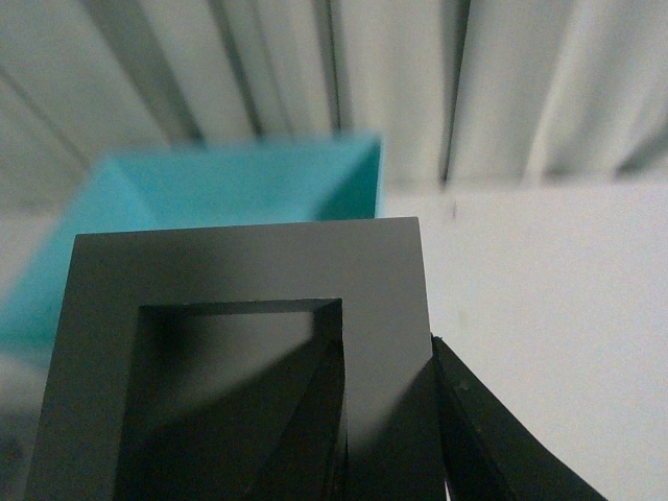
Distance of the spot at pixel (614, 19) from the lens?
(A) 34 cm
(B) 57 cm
A
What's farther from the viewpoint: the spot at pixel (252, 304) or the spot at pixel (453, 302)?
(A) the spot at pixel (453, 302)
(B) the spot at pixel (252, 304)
A
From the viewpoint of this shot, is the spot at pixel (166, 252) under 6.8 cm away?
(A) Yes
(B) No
B
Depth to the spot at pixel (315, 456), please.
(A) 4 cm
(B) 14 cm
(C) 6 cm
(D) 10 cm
C
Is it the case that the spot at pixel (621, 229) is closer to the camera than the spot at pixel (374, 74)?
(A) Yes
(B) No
B
